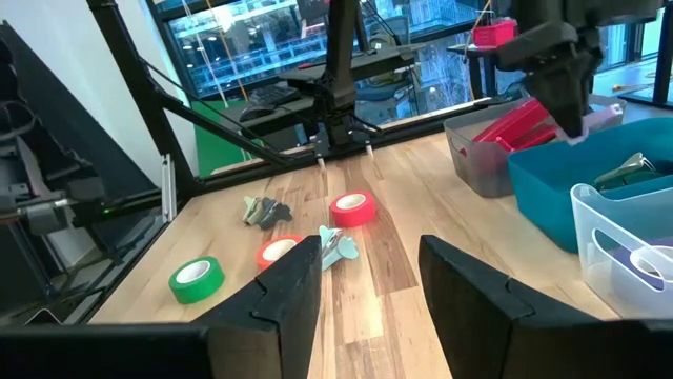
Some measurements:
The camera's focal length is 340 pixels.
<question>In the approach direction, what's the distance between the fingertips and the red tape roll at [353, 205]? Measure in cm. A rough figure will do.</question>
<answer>36</answer>
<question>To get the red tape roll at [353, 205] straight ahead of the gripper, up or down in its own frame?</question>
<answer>down</answer>
